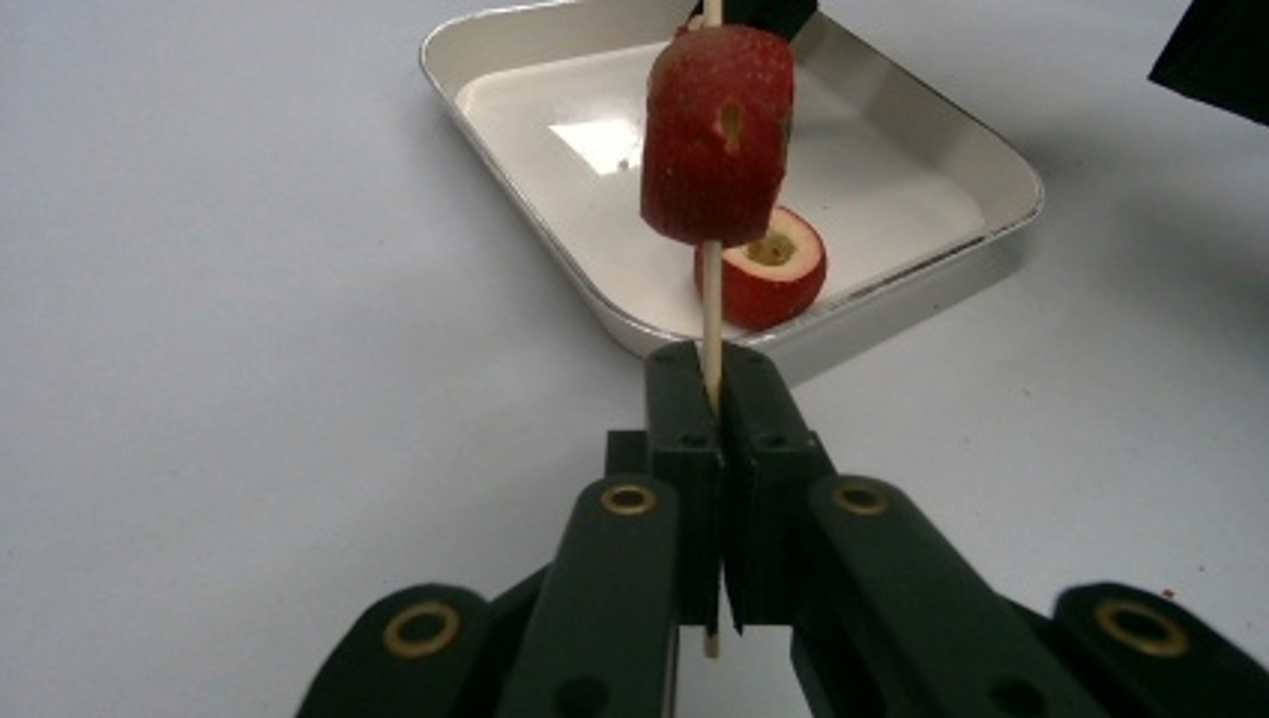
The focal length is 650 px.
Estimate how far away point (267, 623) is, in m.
0.11
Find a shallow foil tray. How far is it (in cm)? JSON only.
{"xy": [911, 186], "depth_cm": 20.9}
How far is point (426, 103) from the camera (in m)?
0.21
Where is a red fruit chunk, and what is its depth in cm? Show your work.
Position in the image: (719, 82)
Opposite edges: (648, 129), (785, 139)
Size in pixels = sqrt((785 - 648)**2 + (139 - 129)**2) = 137 px
Physical size ~ 1.6 cm
Depth = focal length * physical size / size in pixels = 650 * 1.6 / 137 = 7.6 cm
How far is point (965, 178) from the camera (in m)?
0.21
